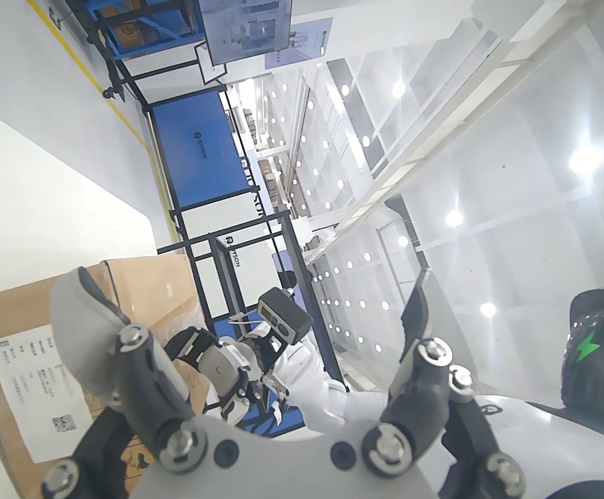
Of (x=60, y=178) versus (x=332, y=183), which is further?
(x=332, y=183)

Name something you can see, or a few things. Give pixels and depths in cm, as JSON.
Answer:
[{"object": "white label", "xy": [33, 389], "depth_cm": 21.5}, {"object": "box", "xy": [22, 354], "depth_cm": 21.5}]

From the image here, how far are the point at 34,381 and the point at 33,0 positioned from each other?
274.2cm

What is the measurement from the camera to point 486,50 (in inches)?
170.24

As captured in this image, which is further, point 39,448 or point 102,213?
point 102,213

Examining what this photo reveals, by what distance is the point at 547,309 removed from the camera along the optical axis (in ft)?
12.654

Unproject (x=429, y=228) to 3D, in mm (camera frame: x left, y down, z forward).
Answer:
(-2556, -422, 5619)

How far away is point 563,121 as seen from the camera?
3478 mm

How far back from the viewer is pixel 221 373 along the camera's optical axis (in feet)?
1.018

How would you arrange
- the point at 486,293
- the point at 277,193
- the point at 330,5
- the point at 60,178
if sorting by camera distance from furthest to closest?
the point at 277,193 > the point at 486,293 > the point at 330,5 > the point at 60,178

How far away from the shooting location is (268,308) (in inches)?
12.72

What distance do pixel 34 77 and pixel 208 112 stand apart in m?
2.086

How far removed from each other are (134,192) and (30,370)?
272.4 cm

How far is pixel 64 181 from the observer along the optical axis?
0.450 meters

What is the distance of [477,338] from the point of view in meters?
4.886

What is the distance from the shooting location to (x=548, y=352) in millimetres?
3849

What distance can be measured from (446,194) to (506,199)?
108.4 cm

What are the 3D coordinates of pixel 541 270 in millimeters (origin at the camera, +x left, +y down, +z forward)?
(-3393, 288, 3900)
